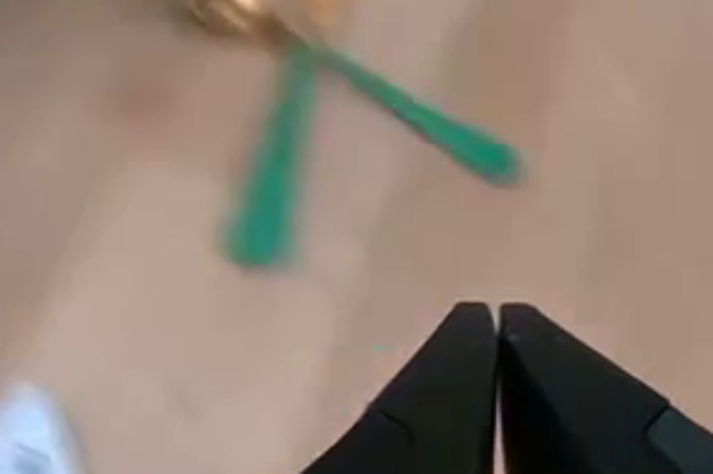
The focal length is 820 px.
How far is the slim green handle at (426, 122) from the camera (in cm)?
34.4
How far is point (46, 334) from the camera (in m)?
0.268
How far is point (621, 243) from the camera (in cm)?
31.6
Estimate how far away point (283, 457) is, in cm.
25.7
